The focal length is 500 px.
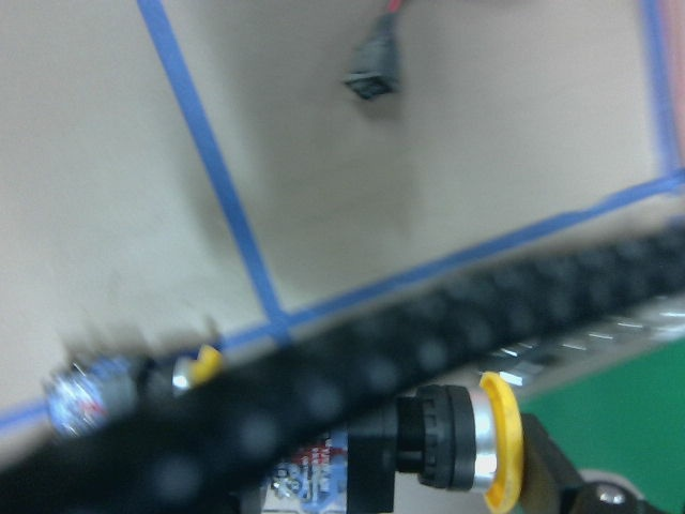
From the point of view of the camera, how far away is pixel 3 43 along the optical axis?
218 millimetres

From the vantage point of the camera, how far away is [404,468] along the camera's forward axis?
12.8 centimetres

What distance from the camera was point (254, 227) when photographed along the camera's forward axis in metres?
0.26

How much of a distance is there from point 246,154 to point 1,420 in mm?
190

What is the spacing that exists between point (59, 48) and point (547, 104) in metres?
0.24

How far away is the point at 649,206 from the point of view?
0.951 feet

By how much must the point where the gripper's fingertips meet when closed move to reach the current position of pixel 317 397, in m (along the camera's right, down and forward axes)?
(-0.024, 0.000, 0.044)

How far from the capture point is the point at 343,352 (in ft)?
0.74

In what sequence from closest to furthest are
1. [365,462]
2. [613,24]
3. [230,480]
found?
[365,462], [230,480], [613,24]

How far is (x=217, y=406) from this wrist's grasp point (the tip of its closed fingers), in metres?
0.07

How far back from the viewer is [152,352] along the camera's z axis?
0.26 m

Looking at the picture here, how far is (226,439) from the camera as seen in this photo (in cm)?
18.3

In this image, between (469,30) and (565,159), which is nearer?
(469,30)

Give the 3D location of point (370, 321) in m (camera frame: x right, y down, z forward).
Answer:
(0.013, 0.031, 0.248)

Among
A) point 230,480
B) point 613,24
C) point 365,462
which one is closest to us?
point 365,462

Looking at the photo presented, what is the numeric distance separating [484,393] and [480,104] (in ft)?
0.54

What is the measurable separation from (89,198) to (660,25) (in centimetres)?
30.9

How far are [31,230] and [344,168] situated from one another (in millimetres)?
155

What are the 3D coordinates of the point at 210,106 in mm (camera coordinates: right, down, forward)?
(-65, -73, 238)

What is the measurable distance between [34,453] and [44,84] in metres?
0.16

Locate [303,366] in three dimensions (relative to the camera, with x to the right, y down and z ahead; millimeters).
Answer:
(-18, 46, 214)

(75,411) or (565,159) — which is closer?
(75,411)

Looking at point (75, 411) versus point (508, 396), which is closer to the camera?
point (508, 396)

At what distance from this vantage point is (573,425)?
231 mm

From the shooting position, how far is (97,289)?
251 mm

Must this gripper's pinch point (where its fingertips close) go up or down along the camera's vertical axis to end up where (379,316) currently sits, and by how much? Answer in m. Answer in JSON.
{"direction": "up", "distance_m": 0.028}

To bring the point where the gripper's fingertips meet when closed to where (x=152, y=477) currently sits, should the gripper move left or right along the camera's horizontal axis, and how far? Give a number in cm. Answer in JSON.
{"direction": "left", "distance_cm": 7.8}
